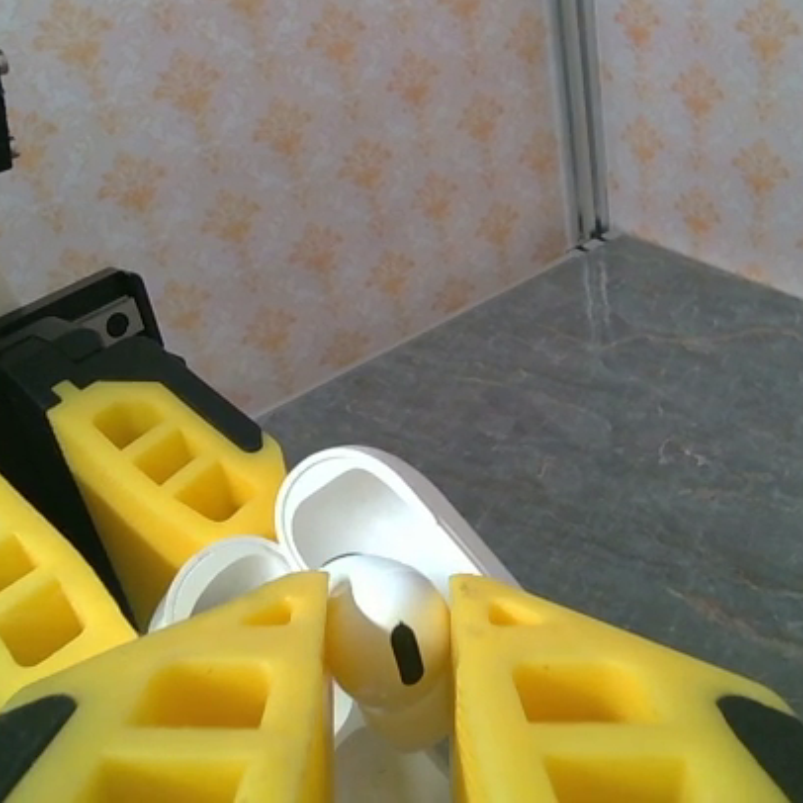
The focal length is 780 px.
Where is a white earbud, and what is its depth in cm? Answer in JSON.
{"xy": [388, 643], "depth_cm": 8.3}
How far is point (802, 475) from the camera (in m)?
0.514
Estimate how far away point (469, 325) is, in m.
0.764
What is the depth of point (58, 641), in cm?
11.1
